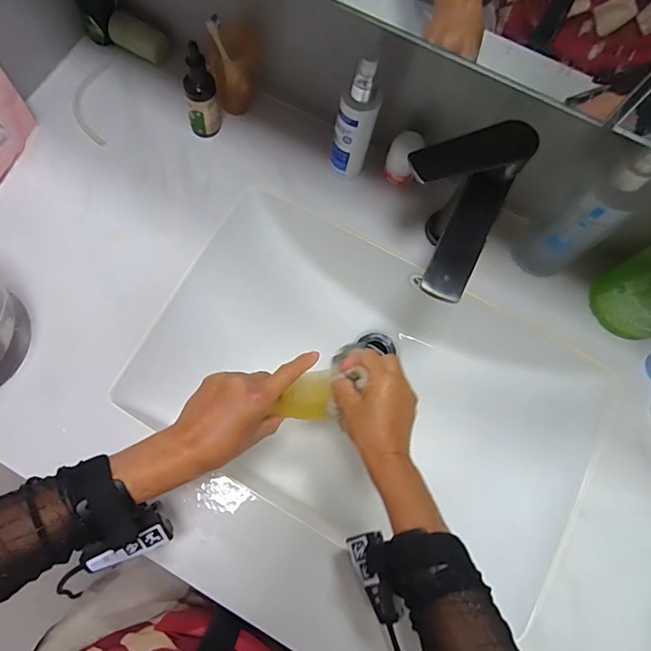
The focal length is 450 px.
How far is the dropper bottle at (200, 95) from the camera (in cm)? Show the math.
Edges: (191, 40), (208, 138)
True size ≈ 11.4 cm
Apparent size = √((208 - 191)² + (138 - 40)²) = 99 px
Distance = focal length · true size / apparent size = 450 · 11.4 / 99 = 51.8 cm
